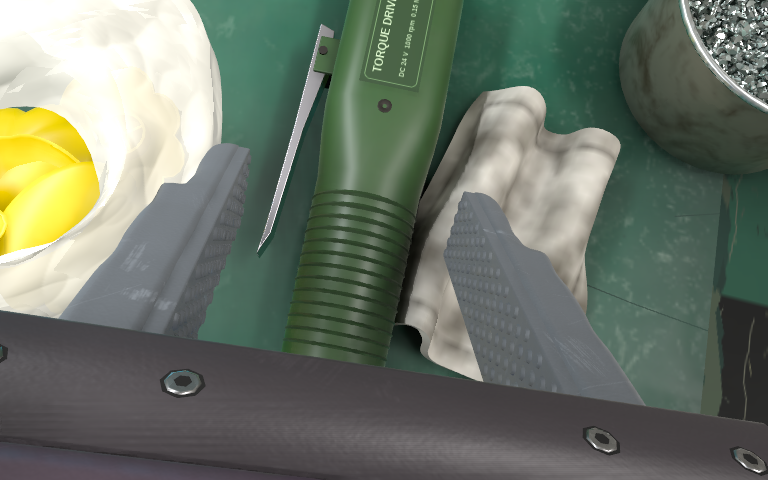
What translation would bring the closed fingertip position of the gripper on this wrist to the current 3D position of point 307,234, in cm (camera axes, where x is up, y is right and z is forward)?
(-0.9, -1.5, 1.0)

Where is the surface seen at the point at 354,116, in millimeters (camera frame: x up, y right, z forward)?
(40, -10, 195)

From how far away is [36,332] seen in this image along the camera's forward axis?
6.8 cm

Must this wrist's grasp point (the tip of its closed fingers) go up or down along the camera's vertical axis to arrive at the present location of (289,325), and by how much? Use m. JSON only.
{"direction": "down", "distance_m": 0.037}

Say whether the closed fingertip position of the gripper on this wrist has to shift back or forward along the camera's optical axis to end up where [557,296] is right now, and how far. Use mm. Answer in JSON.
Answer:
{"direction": "back", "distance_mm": 54}

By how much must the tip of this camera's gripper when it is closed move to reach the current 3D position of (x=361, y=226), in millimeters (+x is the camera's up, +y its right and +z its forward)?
(-6, 3, 1)

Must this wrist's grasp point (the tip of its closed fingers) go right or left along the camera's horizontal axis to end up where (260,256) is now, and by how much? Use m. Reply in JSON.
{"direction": "left", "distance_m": 0.032}

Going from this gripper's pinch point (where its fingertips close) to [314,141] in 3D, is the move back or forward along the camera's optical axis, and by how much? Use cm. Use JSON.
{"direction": "forward", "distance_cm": 4.4}

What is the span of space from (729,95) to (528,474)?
176 millimetres

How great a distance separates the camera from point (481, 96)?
23.3 centimetres

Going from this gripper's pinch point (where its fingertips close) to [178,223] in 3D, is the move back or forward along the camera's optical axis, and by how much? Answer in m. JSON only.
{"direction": "back", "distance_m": 0.064}

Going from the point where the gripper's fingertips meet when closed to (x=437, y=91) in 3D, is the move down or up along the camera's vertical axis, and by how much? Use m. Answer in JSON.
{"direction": "up", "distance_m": 0.039}

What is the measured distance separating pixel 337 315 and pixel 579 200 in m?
0.095

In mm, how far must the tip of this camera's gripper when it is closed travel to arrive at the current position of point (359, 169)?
13

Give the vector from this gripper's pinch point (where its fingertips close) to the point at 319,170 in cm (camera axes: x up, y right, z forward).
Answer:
(1.3, -1.2, 1.7)

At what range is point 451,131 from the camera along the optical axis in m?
0.235

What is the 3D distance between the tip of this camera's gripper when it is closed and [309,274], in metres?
0.025

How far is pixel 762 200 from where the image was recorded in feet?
0.779

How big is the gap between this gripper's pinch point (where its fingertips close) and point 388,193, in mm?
13

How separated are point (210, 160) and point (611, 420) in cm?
11.9
